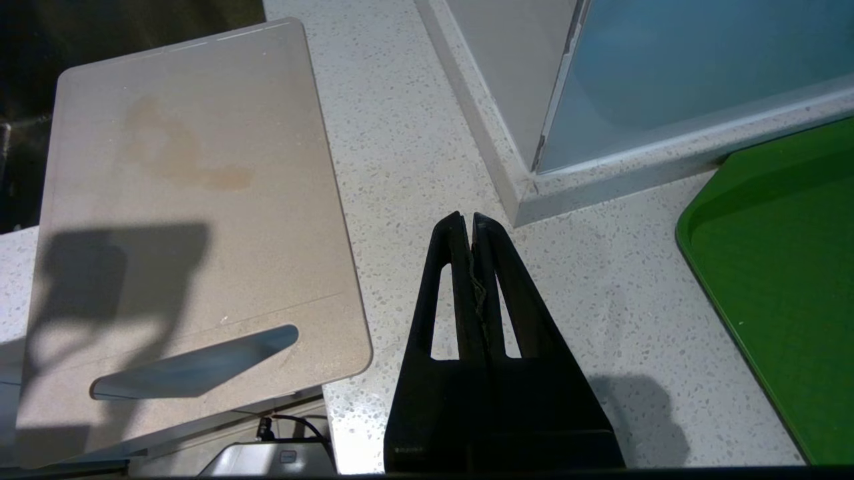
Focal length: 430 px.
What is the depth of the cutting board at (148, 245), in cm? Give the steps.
Real size ~ 27.3 cm
Opposite edges: (34, 270), (341, 204)
Size in the image = sqrt((341 - 34)**2 + (270 - 204)**2) = 314 px
Distance = focal length * real size / size in the image = 430 * 27.3 / 314 = 37.4 cm
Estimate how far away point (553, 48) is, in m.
0.238
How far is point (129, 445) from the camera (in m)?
0.324
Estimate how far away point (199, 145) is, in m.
0.422
